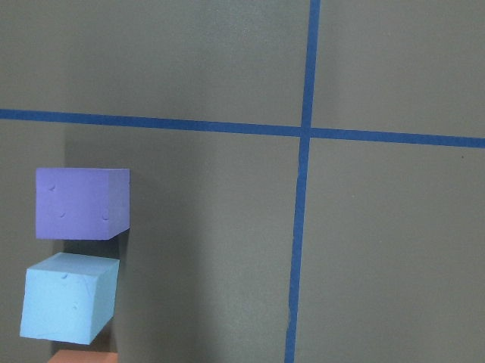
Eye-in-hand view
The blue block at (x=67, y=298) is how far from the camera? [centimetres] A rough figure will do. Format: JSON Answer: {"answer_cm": 29}
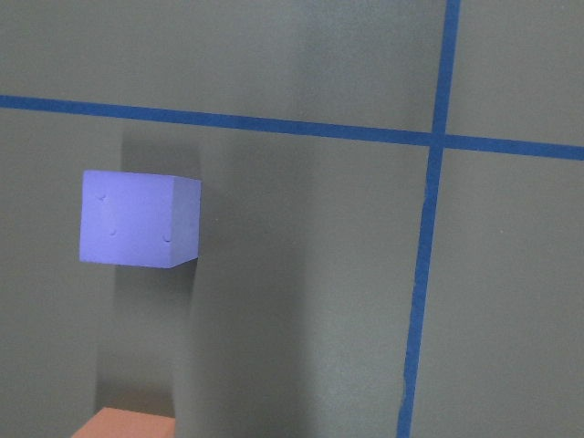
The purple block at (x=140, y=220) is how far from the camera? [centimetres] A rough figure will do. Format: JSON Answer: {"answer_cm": 27}
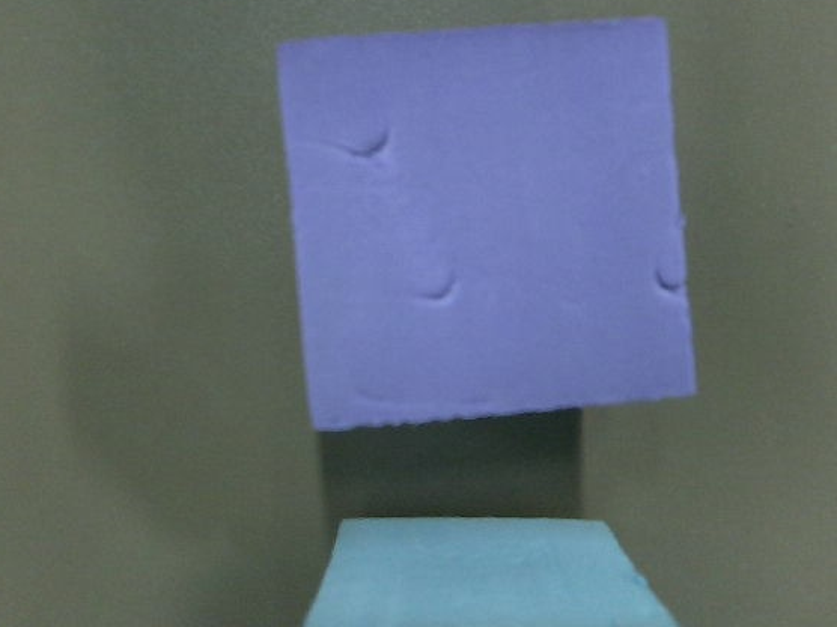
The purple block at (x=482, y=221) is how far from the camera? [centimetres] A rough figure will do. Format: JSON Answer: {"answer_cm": 11}
